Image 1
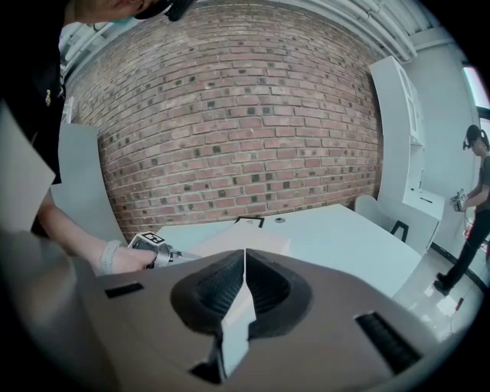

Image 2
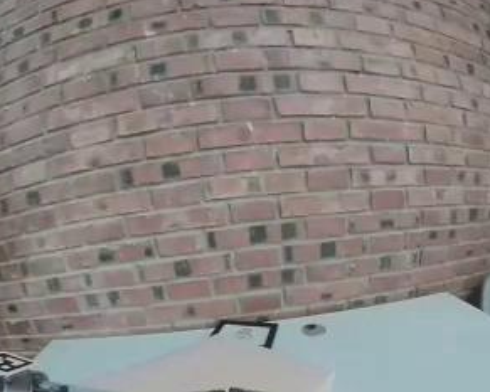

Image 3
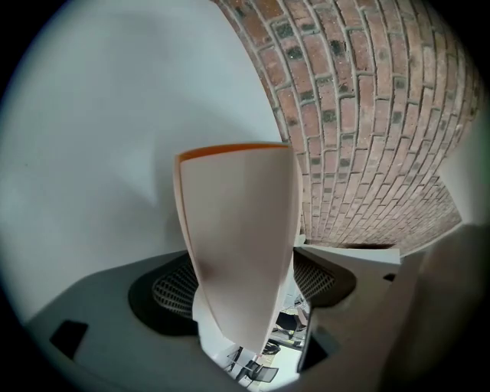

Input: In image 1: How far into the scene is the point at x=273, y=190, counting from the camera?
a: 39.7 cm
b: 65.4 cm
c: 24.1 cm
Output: b
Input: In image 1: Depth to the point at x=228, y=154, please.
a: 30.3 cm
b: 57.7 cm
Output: b
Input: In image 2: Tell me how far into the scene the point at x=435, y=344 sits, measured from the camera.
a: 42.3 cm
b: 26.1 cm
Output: a
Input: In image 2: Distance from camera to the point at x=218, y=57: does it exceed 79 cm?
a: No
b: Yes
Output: a
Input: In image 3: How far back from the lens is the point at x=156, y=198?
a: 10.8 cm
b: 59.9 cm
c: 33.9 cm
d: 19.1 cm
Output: a
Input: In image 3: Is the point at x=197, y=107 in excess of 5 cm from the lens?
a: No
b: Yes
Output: b
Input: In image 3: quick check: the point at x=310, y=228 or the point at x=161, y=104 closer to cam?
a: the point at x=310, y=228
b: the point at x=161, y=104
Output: b
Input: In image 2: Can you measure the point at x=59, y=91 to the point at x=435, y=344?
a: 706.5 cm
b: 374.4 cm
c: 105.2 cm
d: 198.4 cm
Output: c
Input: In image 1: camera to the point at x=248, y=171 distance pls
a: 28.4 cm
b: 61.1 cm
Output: b
